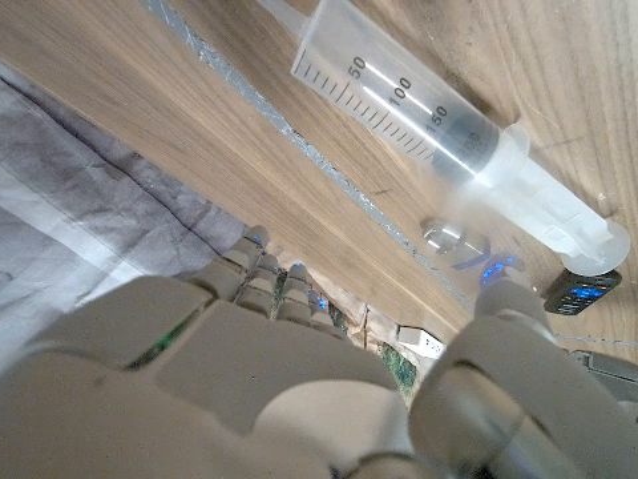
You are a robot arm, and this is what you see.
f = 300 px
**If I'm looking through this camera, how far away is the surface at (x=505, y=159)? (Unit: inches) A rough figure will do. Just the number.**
8

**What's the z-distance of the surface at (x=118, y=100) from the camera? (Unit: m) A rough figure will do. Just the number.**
0.35

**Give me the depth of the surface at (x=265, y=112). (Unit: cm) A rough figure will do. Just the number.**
29

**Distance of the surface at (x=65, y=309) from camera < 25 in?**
Yes.

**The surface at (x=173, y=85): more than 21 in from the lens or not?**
No.

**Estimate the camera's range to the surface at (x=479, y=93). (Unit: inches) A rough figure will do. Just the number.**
8

